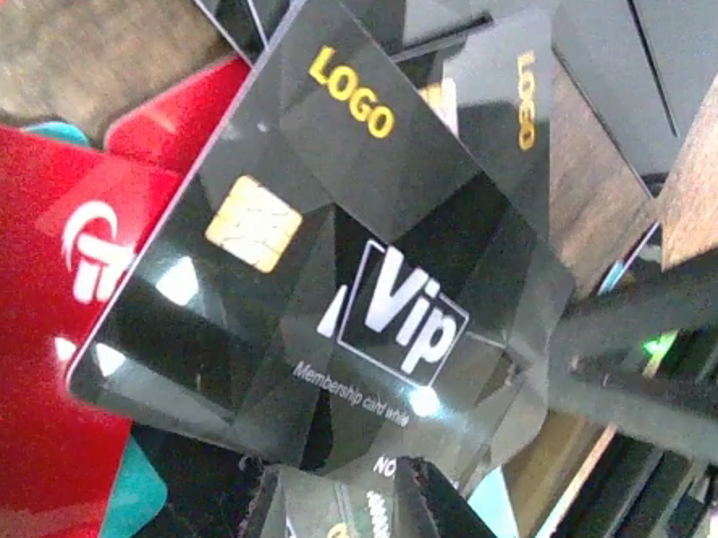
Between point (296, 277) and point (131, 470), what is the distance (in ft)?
0.10

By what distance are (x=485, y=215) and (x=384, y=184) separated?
0.03m

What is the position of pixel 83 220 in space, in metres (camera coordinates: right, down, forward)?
(-0.028, -0.005, 0.063)

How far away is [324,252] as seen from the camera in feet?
0.27

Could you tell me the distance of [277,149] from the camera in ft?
0.24

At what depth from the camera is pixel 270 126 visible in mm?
73

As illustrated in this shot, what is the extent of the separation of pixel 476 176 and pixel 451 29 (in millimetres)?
22

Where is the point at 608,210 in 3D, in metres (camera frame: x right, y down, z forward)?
(0.060, -0.014, 0.154)

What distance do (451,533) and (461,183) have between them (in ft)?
0.17

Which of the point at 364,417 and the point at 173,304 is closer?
the point at 173,304

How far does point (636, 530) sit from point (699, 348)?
78 mm

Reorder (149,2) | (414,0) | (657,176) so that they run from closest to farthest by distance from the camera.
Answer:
(149,2) → (414,0) → (657,176)

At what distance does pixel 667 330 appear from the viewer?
0.416 feet

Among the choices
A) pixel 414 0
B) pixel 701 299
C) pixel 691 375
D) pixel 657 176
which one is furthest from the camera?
pixel 691 375

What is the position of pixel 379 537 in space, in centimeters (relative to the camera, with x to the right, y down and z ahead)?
(0.4, 4.8, 11.4)

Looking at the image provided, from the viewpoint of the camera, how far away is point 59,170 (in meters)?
0.06

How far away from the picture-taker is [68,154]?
6.0 cm

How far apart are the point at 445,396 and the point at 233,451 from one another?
4.1cm

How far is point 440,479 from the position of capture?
85 mm

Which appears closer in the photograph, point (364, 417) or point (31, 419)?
point (31, 419)

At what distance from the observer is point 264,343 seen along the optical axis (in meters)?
0.08

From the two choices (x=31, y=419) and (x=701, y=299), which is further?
(x=701, y=299)

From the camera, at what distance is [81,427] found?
0.07 metres
